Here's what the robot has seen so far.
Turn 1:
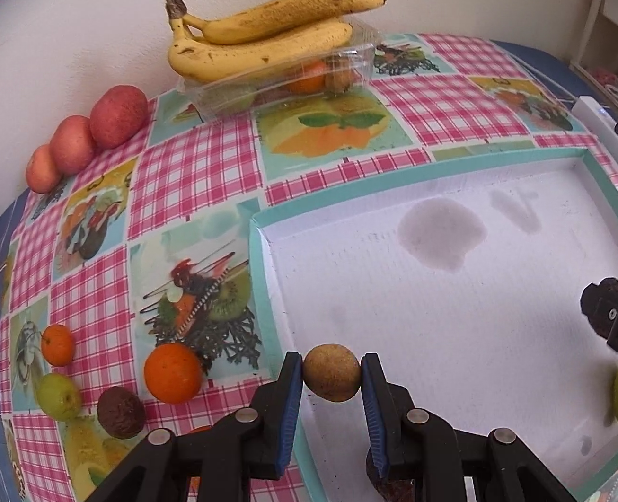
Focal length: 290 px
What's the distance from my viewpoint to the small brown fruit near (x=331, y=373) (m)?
0.101 metres

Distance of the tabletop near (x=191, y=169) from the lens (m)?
0.228 metres

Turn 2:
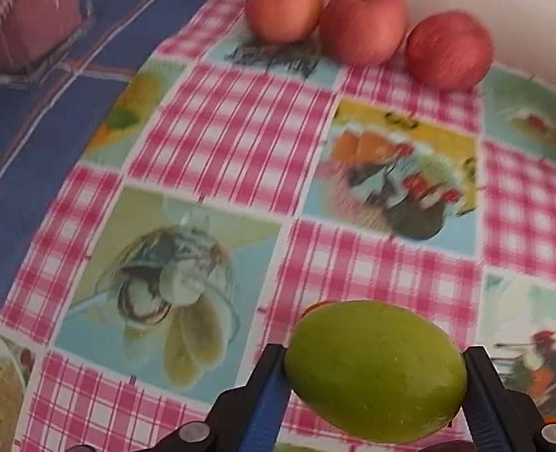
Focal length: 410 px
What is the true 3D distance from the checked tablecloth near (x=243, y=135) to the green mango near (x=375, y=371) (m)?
0.227 metres

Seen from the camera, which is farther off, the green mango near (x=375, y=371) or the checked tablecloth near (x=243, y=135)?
the checked tablecloth

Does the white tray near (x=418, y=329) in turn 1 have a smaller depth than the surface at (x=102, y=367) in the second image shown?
yes

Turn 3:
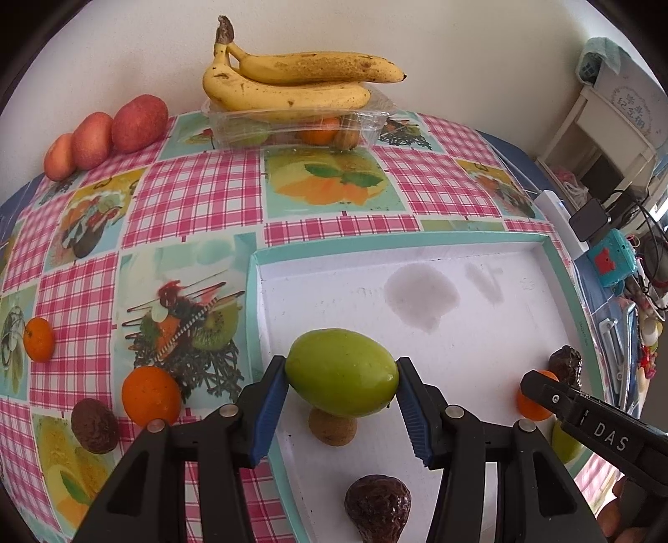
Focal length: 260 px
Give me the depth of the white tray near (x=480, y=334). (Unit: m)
0.170 metres

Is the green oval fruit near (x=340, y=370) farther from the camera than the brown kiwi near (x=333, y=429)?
no

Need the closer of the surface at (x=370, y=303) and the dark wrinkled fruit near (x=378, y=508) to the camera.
the dark wrinkled fruit near (x=378, y=508)

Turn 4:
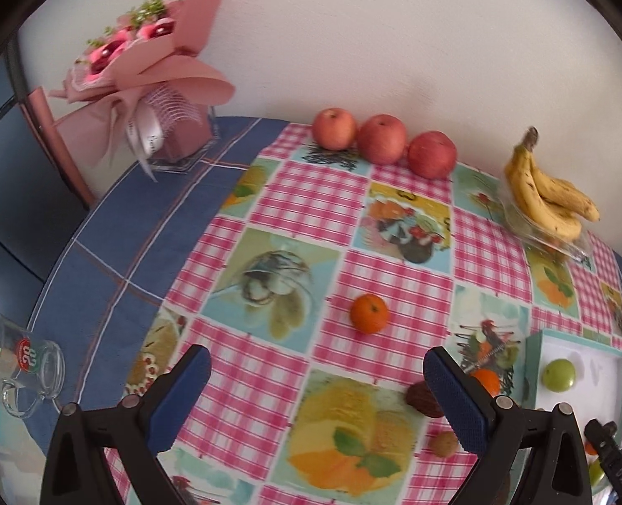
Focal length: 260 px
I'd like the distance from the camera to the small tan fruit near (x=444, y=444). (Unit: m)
0.145 metres

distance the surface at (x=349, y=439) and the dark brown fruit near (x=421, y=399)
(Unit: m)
0.070 metres

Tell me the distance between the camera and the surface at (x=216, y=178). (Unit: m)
0.352 metres

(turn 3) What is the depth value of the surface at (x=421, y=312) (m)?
0.169 metres

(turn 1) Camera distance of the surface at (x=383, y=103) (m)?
0.234 metres

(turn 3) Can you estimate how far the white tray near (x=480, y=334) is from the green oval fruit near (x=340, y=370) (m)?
0.131 metres

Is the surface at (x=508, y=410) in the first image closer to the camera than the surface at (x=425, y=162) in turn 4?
yes

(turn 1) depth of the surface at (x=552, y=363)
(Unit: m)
0.122 metres

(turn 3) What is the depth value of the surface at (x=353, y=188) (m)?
0.207 metres

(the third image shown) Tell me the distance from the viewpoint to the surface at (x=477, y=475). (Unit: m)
0.046 metres

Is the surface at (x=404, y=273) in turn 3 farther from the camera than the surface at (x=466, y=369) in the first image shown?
yes

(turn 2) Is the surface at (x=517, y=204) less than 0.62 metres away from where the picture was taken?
yes

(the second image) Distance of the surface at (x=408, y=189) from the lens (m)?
0.265 metres

